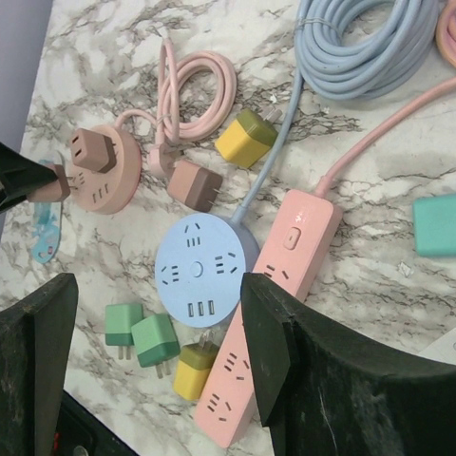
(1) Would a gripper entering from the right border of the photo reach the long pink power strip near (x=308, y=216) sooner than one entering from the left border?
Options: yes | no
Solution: yes
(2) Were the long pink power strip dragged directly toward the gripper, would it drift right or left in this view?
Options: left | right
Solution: left
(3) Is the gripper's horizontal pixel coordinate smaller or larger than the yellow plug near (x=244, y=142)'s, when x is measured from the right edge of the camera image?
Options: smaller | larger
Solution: larger
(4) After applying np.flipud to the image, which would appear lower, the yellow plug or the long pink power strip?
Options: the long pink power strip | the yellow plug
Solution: the yellow plug
